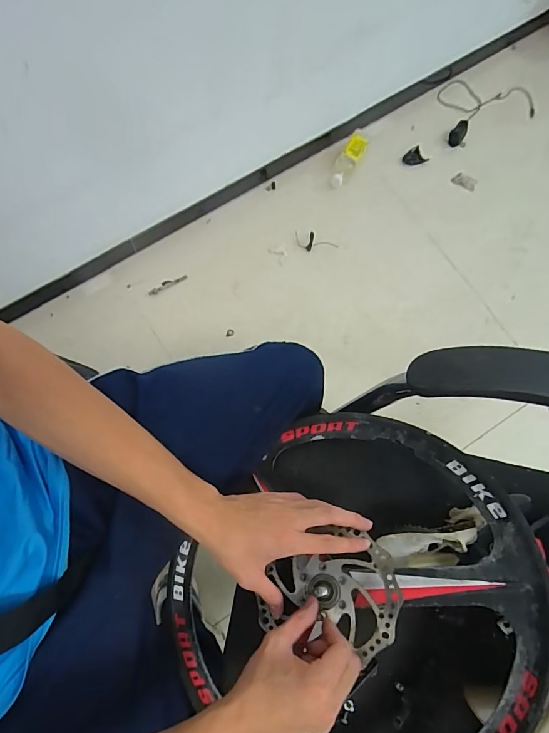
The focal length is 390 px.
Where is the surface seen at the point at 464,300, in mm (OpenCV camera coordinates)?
(487, -142, 1104)

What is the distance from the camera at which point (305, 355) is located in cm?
53.7

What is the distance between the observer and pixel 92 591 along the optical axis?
37.0 cm

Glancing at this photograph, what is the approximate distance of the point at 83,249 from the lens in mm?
959

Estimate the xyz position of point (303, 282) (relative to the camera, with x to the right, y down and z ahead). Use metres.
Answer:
(0.070, -0.198, 1.143)

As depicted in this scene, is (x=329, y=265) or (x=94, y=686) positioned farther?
(x=329, y=265)

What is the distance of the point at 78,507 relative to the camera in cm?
39.7

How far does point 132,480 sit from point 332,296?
890 mm

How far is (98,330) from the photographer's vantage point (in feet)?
3.38

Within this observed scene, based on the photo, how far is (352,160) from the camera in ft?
4.15

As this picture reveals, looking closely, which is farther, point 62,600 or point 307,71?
point 307,71

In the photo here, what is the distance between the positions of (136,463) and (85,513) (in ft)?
0.45

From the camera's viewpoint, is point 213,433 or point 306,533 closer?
point 306,533

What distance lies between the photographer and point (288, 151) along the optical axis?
1245 millimetres

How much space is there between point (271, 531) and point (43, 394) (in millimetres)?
235

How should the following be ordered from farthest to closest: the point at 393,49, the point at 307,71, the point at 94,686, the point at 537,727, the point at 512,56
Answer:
the point at 512,56, the point at 393,49, the point at 307,71, the point at 94,686, the point at 537,727

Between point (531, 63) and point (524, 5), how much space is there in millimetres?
139

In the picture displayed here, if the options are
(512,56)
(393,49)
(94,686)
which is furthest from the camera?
(512,56)

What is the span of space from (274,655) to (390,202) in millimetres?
1221

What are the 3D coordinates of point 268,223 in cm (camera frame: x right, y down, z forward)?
(-2.4, -35.7, 118.7)

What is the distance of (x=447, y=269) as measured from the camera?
3.862 ft

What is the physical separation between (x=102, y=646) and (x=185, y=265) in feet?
3.13

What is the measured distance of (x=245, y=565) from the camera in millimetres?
344
